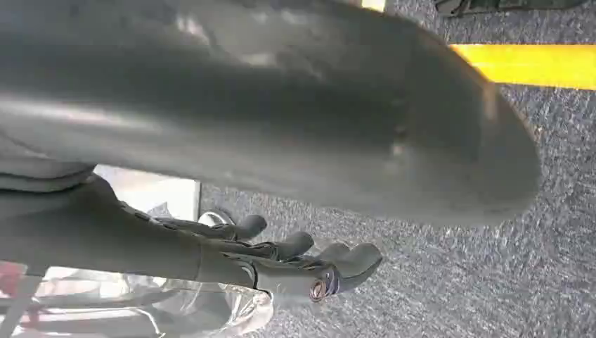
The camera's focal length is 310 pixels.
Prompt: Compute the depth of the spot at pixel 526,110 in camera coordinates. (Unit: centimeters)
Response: 45.8 centimeters

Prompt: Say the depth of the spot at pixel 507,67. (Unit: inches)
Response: 18.6 inches

